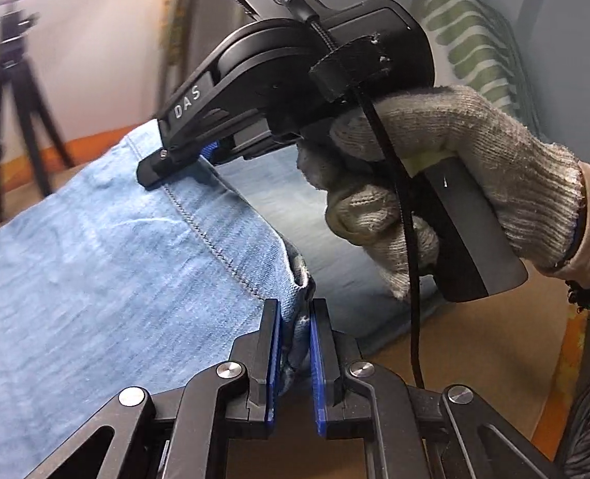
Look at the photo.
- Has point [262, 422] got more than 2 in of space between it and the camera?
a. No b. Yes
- b
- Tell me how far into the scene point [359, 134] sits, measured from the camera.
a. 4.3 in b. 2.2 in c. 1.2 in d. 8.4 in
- a
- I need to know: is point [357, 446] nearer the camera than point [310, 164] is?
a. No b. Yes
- a
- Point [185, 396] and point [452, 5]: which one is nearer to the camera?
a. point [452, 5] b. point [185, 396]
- b
